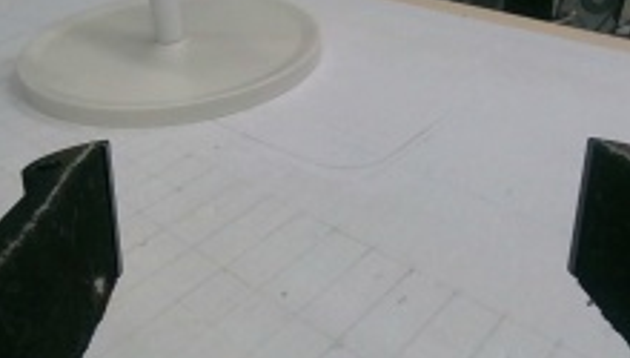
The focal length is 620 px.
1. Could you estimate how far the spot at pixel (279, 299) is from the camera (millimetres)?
Somewhere near 239 mm.
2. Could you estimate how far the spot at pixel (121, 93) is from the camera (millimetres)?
Somewhere near 362 mm.
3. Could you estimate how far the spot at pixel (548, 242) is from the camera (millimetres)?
Somewhere near 263 mm.
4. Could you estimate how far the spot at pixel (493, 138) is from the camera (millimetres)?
Somewhere near 330 mm.
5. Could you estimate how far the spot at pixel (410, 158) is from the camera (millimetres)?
Somewhere near 317 mm.
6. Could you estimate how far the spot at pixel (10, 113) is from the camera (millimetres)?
Somewhere near 369 mm.
